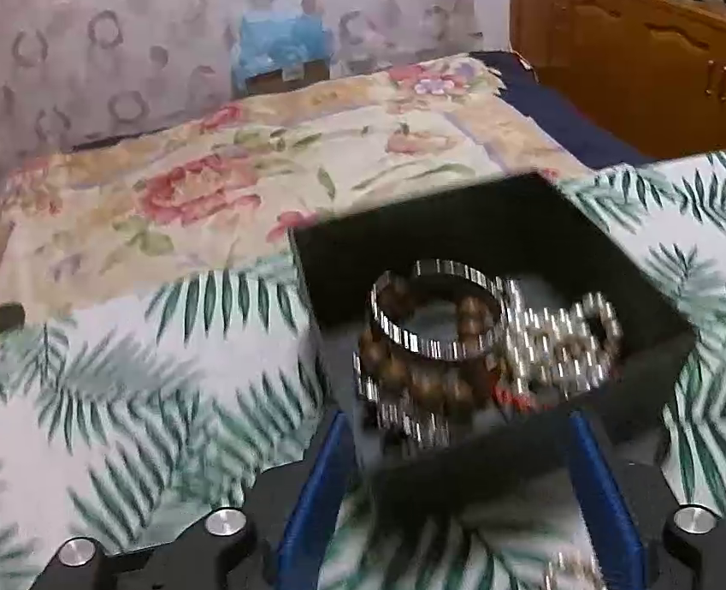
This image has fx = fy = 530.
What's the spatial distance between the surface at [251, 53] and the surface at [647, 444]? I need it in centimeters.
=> 192.7 cm
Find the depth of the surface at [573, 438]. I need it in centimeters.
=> 10.4 cm
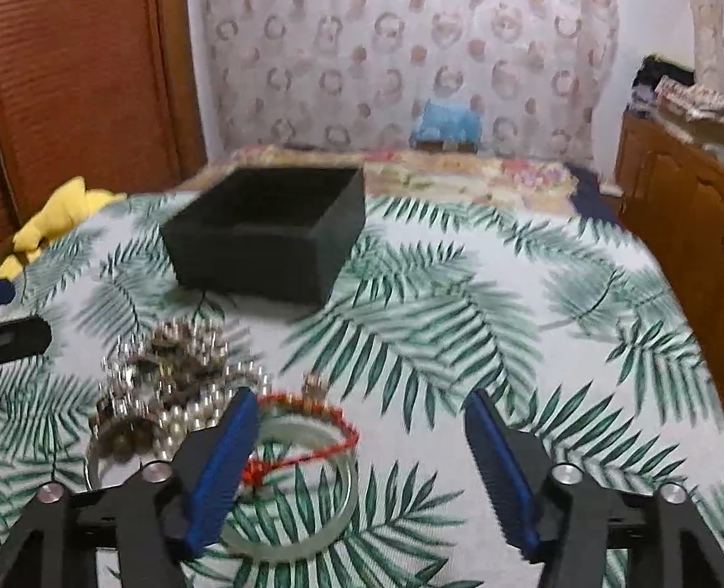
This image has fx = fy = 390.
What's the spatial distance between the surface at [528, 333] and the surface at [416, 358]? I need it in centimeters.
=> 7.6 cm
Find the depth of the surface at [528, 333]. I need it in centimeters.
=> 23.3 cm
